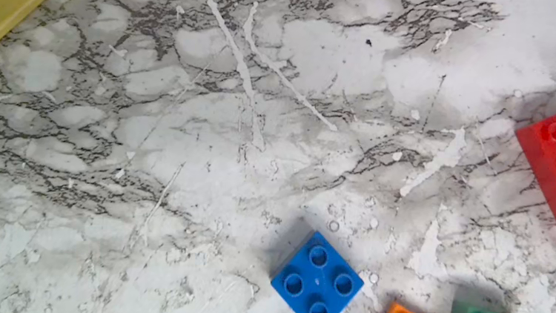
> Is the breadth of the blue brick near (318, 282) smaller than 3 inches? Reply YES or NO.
YES
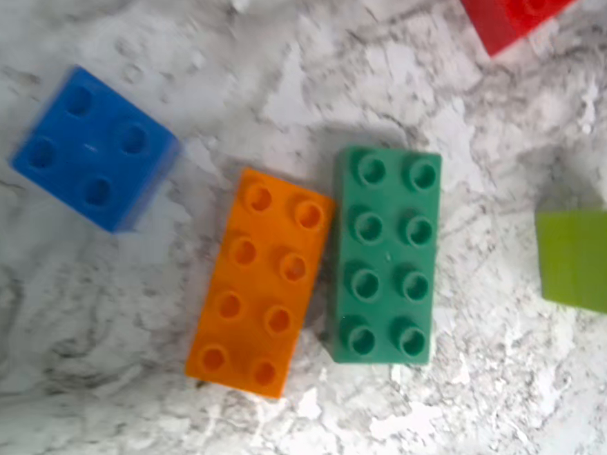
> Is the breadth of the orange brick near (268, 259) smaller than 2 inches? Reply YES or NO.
YES
